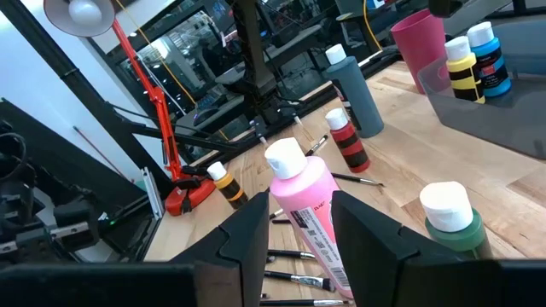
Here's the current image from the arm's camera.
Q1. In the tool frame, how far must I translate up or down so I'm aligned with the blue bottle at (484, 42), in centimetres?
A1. Up 6.7 centimetres.

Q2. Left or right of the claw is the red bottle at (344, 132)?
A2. Right.

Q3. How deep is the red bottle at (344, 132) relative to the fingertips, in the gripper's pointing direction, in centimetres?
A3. 28.6 centimetres.

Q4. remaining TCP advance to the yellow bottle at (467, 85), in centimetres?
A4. 30.5 centimetres.

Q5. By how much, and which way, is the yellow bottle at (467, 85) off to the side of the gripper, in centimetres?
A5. Right 25.9 centimetres.

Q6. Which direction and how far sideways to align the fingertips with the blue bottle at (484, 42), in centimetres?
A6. Right 26.7 centimetres.

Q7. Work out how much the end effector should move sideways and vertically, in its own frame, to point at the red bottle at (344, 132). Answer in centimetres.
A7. Right 8.4 centimetres, down 5.5 centimetres.

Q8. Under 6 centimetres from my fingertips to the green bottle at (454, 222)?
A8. No.

